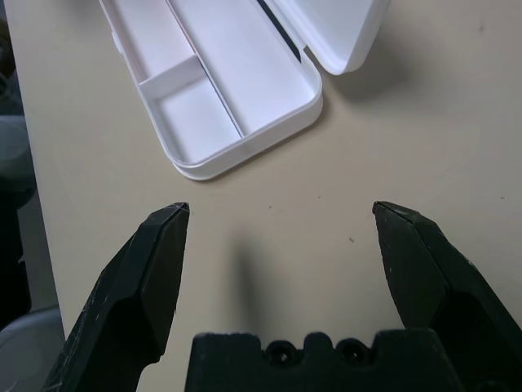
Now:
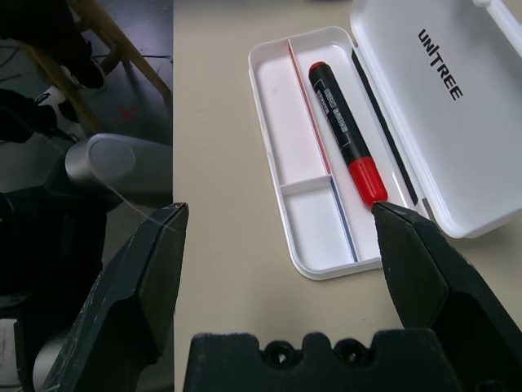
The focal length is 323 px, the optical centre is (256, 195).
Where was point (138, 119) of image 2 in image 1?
hidden
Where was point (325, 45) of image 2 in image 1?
out of view
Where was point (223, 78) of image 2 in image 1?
out of view
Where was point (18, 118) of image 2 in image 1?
out of view
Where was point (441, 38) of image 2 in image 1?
out of view
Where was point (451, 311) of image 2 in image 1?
on the gripper
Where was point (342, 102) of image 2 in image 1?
out of view
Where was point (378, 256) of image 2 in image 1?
[269, 130]
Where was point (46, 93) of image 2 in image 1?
out of view
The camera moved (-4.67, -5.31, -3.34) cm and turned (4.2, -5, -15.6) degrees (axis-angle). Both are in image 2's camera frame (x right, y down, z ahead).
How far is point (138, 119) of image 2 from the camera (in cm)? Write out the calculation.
Same point in image 1: hidden, so can't triangulate
Depth by eye ≈ 127.7 cm
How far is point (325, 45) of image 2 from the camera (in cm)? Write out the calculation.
Same point in image 1: out of view, so can't triangulate
Depth by eye ≈ 27.5 cm
